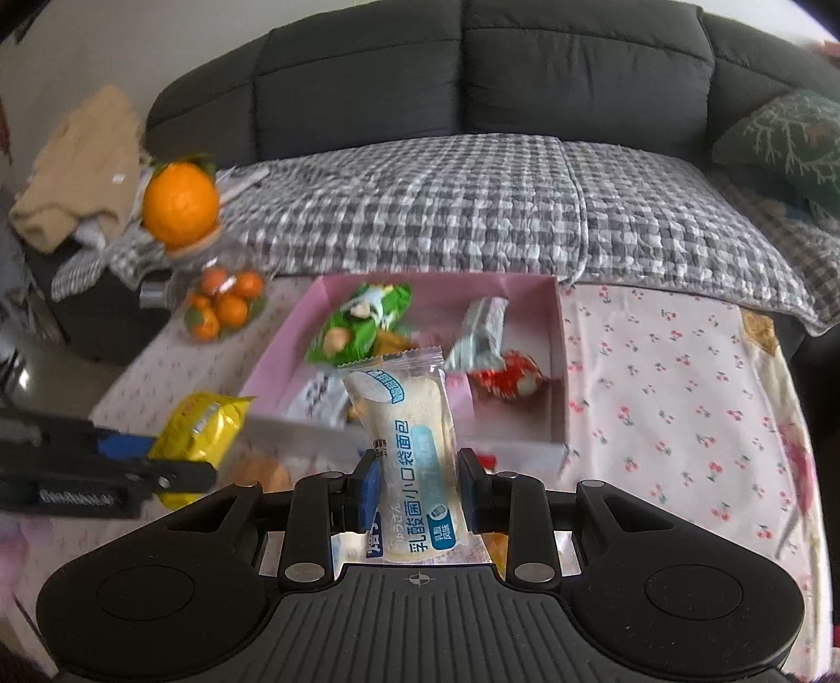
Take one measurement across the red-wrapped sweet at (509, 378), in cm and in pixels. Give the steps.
Real span ≈ 4.3 cm
Edge pixels: (489, 391), (535, 362)
Span in the image = √((535 − 489)² + (391 − 362)²) = 54 px
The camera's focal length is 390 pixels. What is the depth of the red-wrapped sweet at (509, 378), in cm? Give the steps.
Depth = focal length × real span ÷ span in the image = 390 × 4.3 ÷ 54 = 31.1 cm
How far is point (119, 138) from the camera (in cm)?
75.1
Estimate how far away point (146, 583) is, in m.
0.045
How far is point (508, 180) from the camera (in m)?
0.487
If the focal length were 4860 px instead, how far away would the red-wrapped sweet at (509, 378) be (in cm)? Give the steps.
Depth = focal length × real span ÷ span in the image = 4860 × 4.3 ÷ 54 = 387.0 cm
